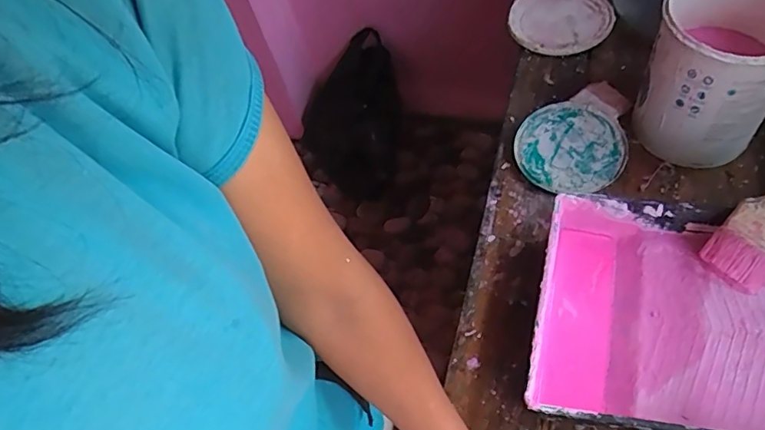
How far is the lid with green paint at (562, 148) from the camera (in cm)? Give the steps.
Opposite edges: (511, 148), (628, 148)
Actual size ≈ 17.1 cm
Size in pixels = 628 − 511 = 117 px
Focal length ≈ 520 px
Depth = focal length × actual size ÷ size in pixels = 520 × 17.1 ÷ 117 = 76.0 cm
